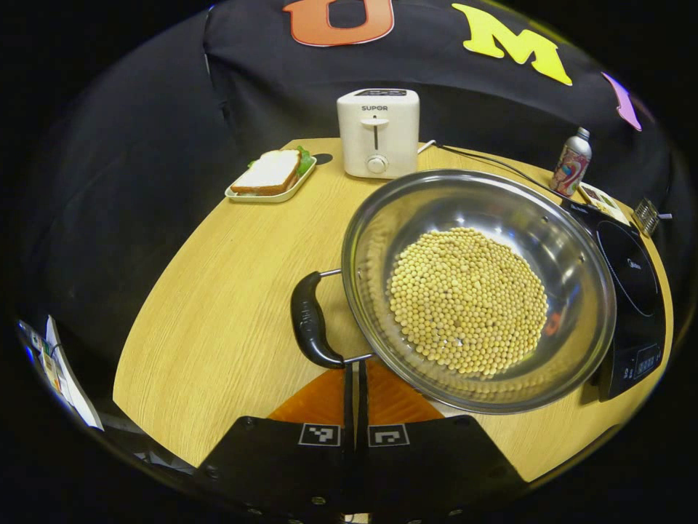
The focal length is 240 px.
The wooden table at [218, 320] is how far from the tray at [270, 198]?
0.209 metres.

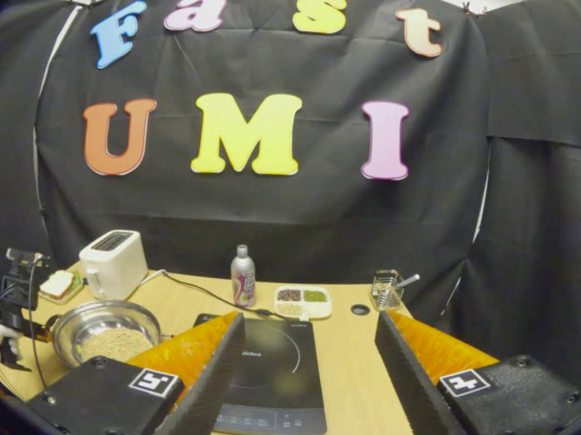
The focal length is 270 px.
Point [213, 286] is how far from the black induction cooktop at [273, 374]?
0.462 metres.

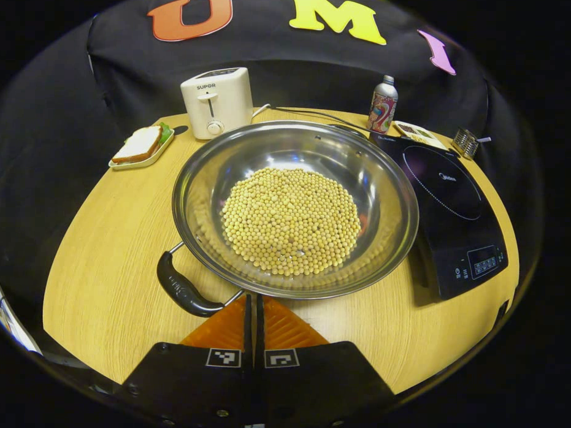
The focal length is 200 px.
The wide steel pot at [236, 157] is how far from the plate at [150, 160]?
0.196 metres.

